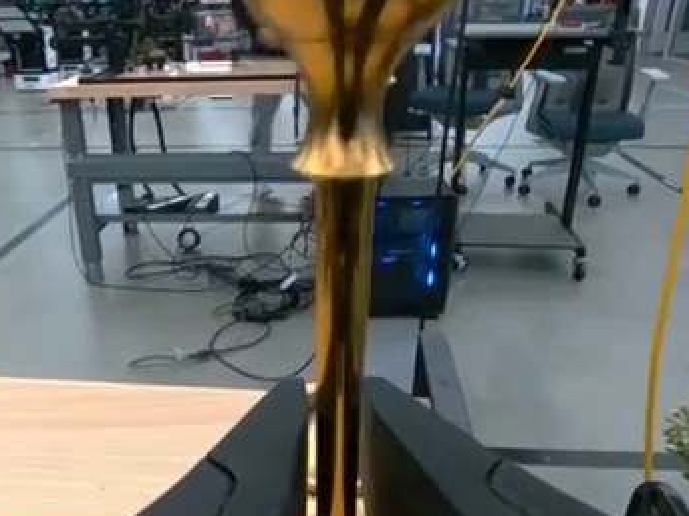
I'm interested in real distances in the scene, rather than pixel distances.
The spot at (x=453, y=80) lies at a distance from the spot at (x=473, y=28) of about 0.20 metres.
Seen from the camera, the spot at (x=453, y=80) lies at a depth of 2.65 metres.
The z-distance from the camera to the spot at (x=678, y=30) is 5.86 metres.
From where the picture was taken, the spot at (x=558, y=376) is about 2.11 metres away.
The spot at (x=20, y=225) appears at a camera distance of 3.24 metres.
